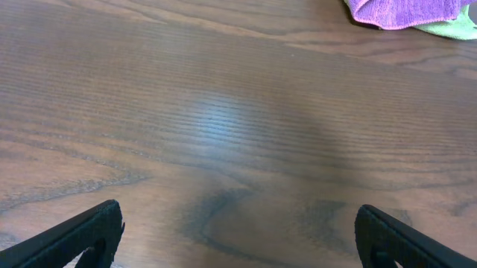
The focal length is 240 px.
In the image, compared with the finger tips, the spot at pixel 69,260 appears lower.
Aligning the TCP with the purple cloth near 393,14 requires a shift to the right.
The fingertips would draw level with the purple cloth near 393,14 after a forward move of 0.274 m.
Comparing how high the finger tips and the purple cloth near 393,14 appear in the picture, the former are lower.
